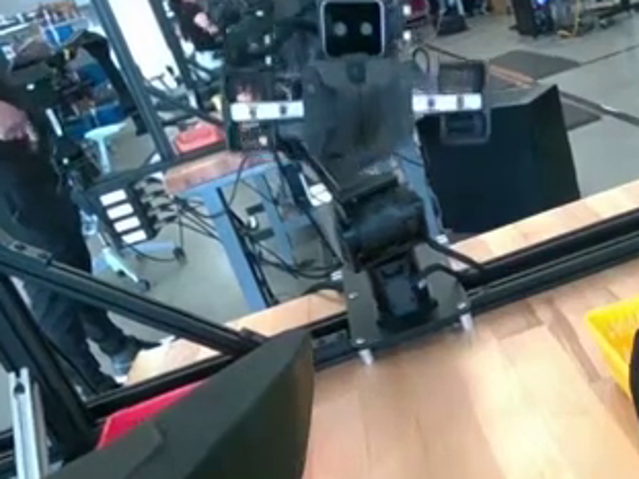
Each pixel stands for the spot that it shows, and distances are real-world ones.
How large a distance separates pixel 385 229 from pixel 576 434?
0.27 metres

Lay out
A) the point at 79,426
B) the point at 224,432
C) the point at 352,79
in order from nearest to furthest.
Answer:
the point at 224,432 < the point at 352,79 < the point at 79,426

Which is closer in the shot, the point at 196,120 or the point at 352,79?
the point at 352,79

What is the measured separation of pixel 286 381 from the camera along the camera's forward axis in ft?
0.29

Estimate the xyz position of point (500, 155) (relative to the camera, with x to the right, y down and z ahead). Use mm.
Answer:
(726, -338, 2581)

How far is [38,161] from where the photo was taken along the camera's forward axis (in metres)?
2.01

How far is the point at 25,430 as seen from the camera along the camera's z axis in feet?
2.16

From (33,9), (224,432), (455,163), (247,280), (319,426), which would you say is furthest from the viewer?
(33,9)

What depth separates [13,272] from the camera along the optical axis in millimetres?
650

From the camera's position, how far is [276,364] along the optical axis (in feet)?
0.29

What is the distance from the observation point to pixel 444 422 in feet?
1.78

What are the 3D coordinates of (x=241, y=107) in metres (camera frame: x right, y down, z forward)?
(-0.052, -0.092, 0.478)

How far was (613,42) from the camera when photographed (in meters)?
5.03

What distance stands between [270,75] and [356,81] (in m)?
0.07

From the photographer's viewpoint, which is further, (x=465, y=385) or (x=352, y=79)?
(x=465, y=385)

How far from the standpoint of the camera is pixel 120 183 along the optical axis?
6.735 ft

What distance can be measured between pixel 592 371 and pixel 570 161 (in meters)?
2.35

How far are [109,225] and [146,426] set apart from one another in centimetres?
208.7

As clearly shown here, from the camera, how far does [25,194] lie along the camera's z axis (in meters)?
2.00

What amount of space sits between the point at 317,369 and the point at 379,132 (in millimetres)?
316

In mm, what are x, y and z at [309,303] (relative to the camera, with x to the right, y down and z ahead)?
(-9, 79, 836)

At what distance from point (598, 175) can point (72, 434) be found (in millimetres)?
2910

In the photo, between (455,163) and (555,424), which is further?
(455,163)
